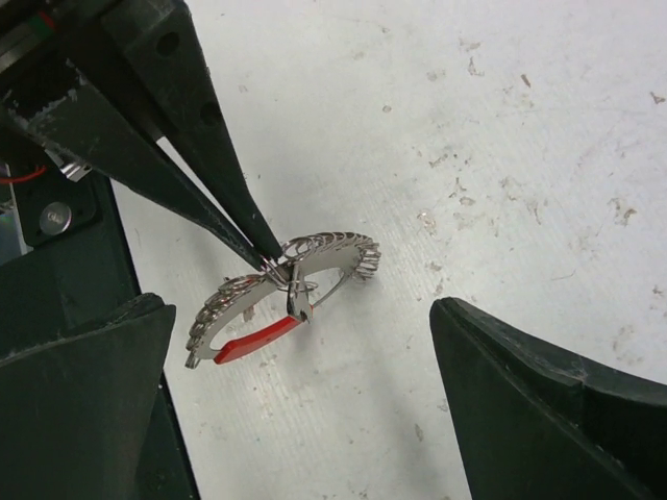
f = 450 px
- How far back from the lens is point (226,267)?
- I'd estimate 13.8 in.
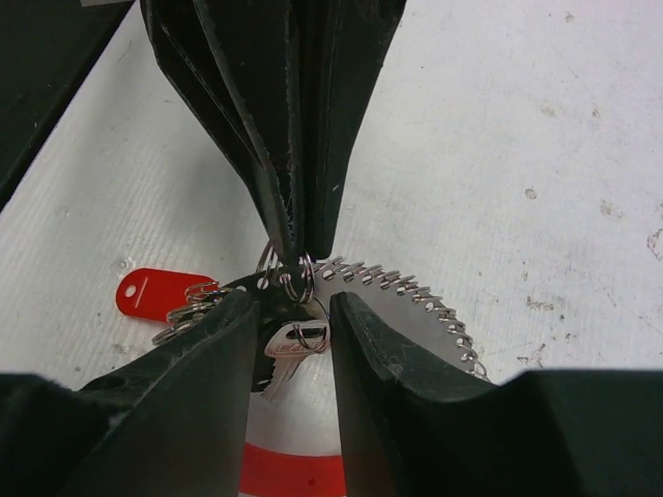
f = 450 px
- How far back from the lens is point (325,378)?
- I'd estimate 7.9 in.
